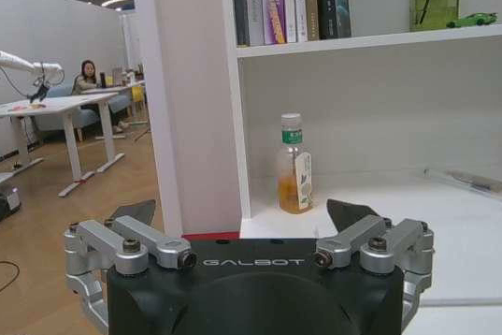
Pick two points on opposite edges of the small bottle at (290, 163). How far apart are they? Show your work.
Real span ≈ 6.8 cm
Opposite edges: (276, 164), (310, 162)
Span in pixels = sqrt((310 - 276)^2 + (164 - 162)^2) = 34 px
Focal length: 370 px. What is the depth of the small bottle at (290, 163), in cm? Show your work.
Depth = focal length * real span / span in pixels = 370 * 6.8 / 34 = 74.0 cm
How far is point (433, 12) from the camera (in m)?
0.83
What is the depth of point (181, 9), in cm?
92.3
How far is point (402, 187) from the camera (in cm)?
83.7
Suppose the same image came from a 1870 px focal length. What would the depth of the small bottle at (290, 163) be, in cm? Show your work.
Depth = focal length * real span / span in pixels = 1870 * 6.8 / 34 = 374.0 cm
